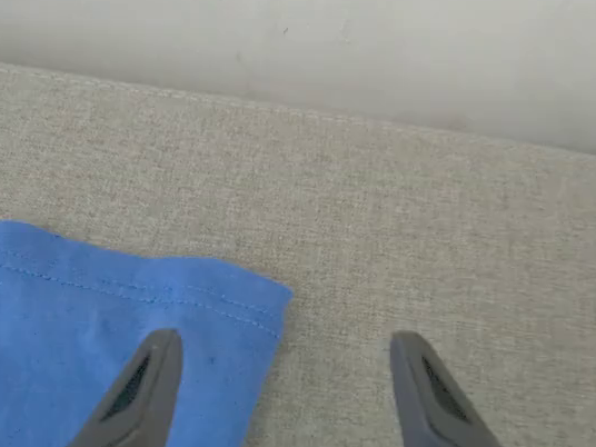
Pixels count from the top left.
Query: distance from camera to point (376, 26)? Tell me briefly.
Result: Looks like 12.2 inches.
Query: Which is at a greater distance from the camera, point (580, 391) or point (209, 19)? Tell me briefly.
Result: point (209, 19)
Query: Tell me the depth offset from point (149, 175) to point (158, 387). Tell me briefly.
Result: -4.8 inches, approximately.
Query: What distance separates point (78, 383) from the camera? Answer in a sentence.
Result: That's 6.6 inches.
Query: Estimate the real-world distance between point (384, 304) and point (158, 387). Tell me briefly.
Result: Around 4.5 inches, point to point.
